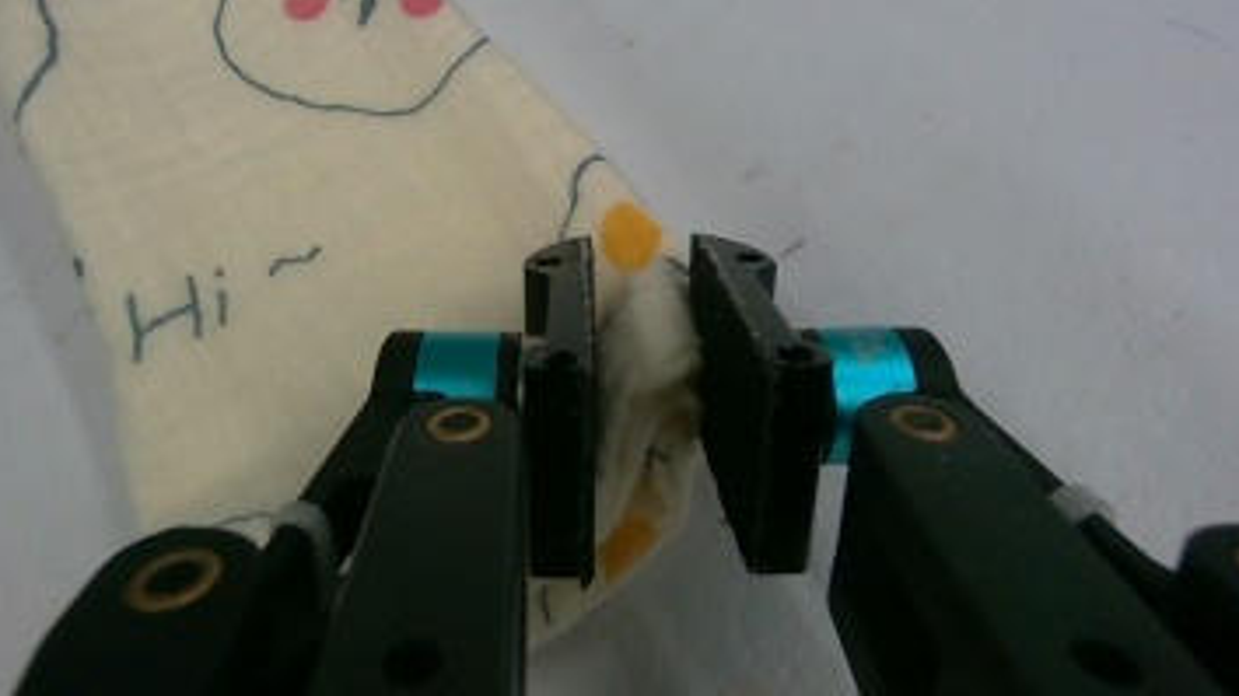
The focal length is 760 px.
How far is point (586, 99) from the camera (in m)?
0.135
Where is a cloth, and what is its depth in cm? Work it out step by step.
Location: (313, 166)
Endpoints: (88, 297), (546, 104)
Apparent span = √((546 - 88)² + (297 - 104)²) = 497 px
Actual span ≈ 7.9 cm
Distance from the camera = focal length × actual span / apparent span = 760 × 7.9 / 497 = 12.1 cm
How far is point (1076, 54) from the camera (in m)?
0.125
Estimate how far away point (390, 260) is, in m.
0.113
